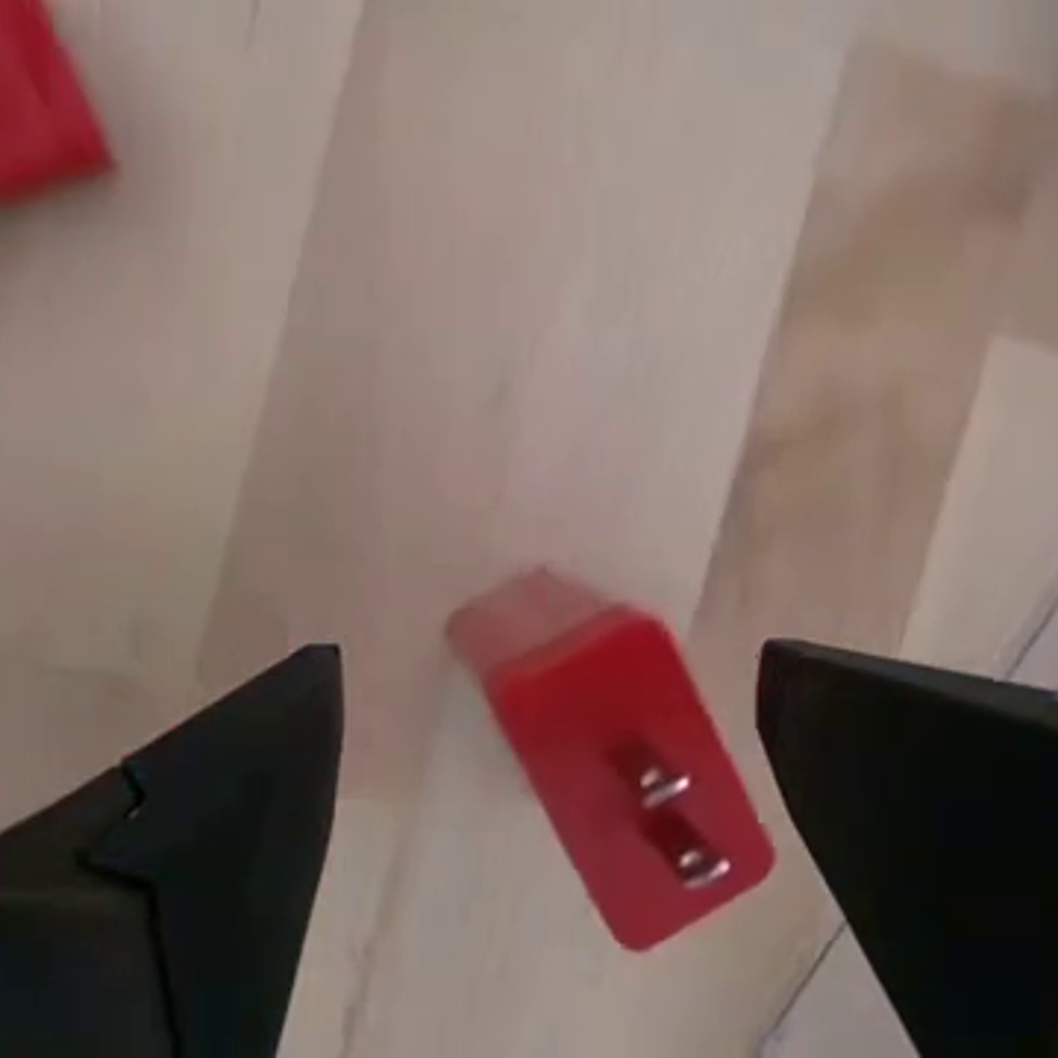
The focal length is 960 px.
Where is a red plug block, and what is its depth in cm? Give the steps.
Location: (601, 747)
Opposite edges: (532, 790), (700, 697)
Apparent size = √((700 - 532)² + (790 - 697)²) = 192 px
Actual size ≈ 2.7 cm
Depth = focal length × actual size / apparent size = 960 × 2.7 / 192 = 13.5 cm
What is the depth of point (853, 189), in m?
0.191
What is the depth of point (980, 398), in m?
0.201
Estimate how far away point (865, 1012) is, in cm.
21.0
